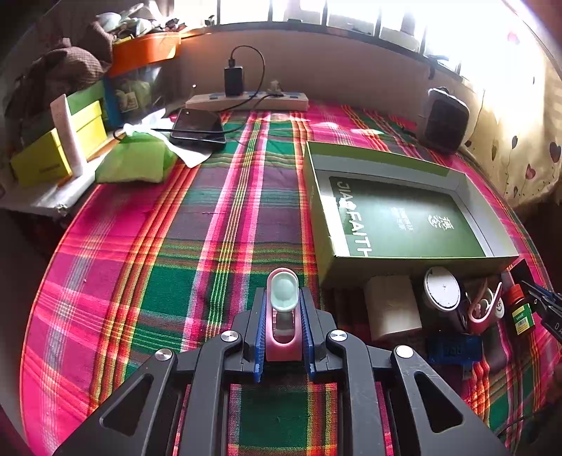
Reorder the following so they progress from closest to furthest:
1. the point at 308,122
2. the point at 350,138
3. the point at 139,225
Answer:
the point at 139,225
the point at 350,138
the point at 308,122

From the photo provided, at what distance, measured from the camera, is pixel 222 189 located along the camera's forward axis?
0.674ft

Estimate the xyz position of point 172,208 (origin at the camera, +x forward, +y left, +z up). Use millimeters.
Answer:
(186, 102, 29)

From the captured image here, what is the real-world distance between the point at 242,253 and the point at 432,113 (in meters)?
0.447

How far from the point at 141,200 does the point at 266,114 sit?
27.9 centimetres

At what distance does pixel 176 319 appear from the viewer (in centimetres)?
12.2

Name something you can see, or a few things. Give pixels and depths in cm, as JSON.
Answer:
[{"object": "green box", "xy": [320, 225], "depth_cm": 14.5}, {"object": "pink case", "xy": [283, 337], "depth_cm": 9.5}, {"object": "plaid cloth", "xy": [169, 246], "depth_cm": 15.8}, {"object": "cream block", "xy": [392, 307], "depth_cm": 11.5}]

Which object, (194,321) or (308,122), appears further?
(308,122)

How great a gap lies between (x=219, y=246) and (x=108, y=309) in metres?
0.104

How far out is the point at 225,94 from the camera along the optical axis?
0.372m

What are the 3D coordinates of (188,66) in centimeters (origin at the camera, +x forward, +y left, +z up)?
(42.0, 25.6, 48.0)

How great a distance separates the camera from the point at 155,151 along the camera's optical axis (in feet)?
0.594

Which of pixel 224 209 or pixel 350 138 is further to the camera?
pixel 350 138

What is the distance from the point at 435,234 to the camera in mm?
181

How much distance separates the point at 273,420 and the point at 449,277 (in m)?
0.144

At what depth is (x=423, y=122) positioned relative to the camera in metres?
0.324

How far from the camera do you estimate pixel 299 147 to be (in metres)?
0.266

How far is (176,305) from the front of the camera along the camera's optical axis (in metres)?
0.128
